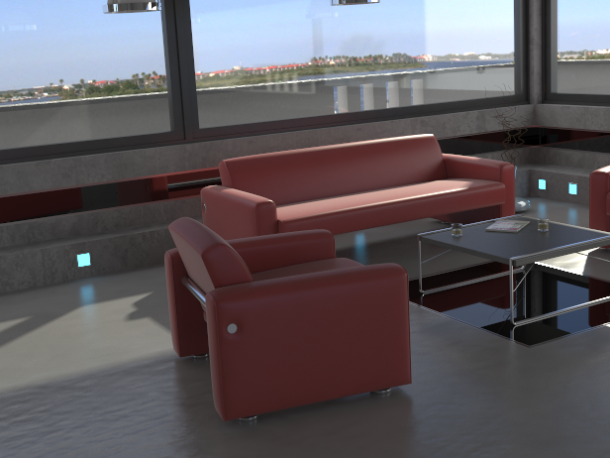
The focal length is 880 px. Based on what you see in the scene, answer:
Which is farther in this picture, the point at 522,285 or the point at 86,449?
the point at 522,285

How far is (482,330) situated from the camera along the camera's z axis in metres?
5.47

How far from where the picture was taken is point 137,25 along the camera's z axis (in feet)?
25.1

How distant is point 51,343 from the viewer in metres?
5.67

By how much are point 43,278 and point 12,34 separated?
2.01m

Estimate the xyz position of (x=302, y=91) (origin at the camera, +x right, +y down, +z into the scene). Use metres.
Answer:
(-0.02, -1.35, 8.58)

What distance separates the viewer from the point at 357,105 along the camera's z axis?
894 cm

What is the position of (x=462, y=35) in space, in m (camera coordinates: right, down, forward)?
(1.71, -2.10, 9.49)

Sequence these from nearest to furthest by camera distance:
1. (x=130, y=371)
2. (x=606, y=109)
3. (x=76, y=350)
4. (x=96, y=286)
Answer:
1. (x=130, y=371)
2. (x=76, y=350)
3. (x=96, y=286)
4. (x=606, y=109)

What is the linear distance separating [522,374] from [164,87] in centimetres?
444

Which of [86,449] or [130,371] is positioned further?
[130,371]

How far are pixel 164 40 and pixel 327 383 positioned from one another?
440cm

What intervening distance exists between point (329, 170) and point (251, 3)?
1.80m

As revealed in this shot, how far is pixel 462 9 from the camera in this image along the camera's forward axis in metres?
9.43

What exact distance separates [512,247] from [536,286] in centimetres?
72

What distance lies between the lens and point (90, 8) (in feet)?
24.3

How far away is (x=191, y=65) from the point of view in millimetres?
7901

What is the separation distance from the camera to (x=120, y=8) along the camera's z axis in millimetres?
5679

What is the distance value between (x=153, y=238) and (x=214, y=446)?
3661 millimetres

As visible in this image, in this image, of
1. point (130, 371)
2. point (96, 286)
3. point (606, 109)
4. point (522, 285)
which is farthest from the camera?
point (606, 109)

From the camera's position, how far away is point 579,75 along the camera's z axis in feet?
31.4

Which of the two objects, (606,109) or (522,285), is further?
(606,109)

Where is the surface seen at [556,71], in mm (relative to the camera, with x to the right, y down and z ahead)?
(2824, -1767, 9867)
